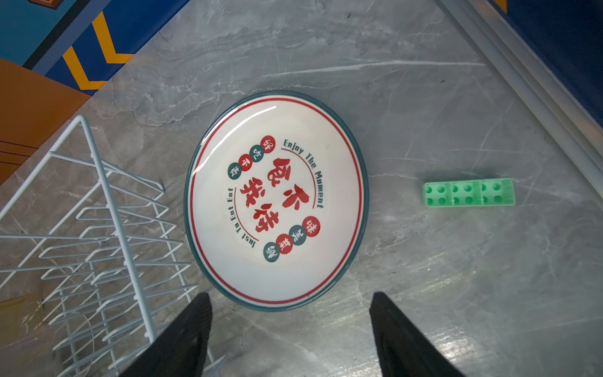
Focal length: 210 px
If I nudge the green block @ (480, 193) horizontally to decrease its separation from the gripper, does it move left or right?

left

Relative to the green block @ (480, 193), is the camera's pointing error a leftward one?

yes

